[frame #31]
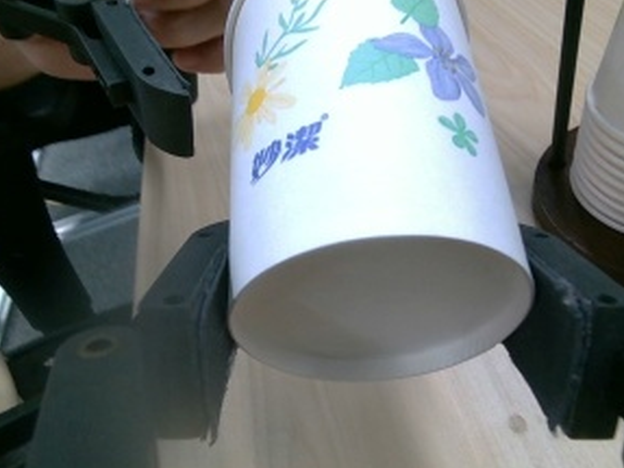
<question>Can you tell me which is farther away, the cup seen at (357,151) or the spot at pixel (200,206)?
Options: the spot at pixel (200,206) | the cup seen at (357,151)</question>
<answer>the spot at pixel (200,206)</answer>
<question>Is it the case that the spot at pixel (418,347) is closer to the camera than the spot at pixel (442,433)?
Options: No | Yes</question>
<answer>Yes</answer>
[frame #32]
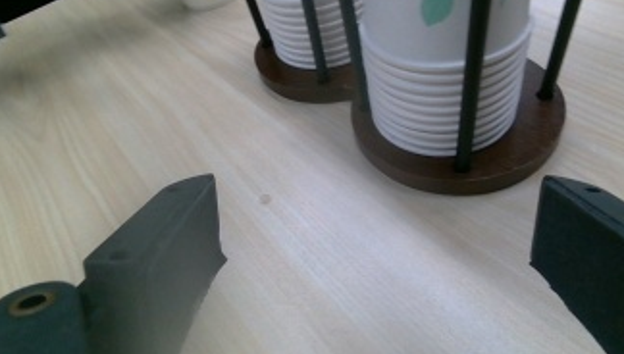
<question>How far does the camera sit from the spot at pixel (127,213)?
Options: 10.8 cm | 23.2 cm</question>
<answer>23.2 cm</answer>
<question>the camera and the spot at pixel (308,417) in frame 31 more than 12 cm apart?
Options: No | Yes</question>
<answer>Yes</answer>
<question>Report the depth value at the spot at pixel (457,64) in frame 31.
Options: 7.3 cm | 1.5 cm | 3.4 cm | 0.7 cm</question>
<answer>7.3 cm</answer>
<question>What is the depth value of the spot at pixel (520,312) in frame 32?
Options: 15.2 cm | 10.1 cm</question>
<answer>15.2 cm</answer>
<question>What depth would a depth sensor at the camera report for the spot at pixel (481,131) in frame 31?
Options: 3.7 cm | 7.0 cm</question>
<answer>7.0 cm</answer>
